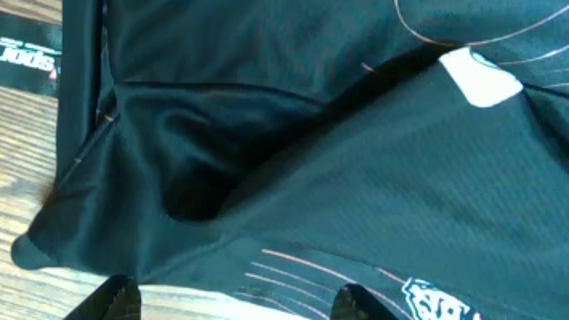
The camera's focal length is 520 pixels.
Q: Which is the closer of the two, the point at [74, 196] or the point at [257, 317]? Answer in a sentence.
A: When the point at [74, 196] and the point at [257, 317] are compared by distance to the camera, the closer is the point at [74, 196].
